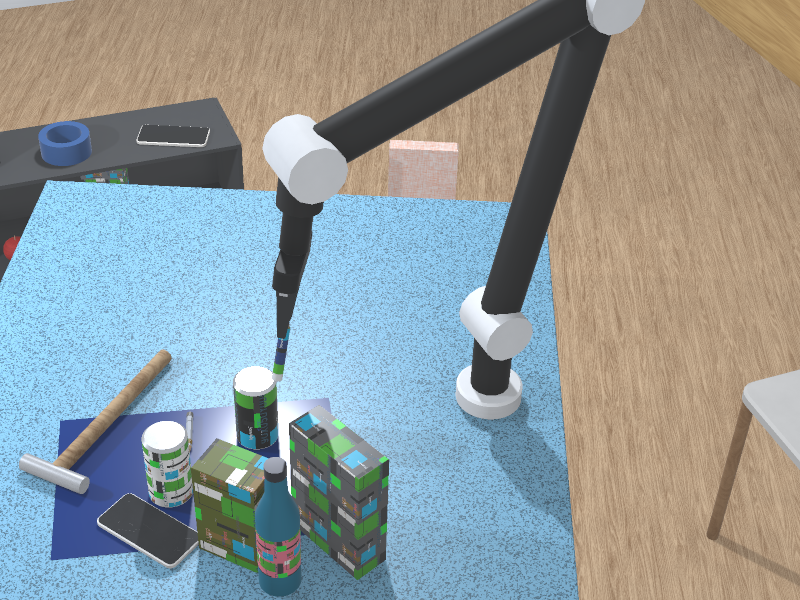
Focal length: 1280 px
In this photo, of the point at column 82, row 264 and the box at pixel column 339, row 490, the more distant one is the point at column 82, row 264.
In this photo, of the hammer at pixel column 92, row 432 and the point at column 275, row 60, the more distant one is the point at column 275, row 60.
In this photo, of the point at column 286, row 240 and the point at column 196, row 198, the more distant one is the point at column 196, row 198.
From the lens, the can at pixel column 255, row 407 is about 1.94 m away.
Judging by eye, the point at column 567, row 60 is 1.74 m from the camera.
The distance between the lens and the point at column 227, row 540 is 1.80 m.
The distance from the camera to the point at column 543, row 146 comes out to 1.81 m.
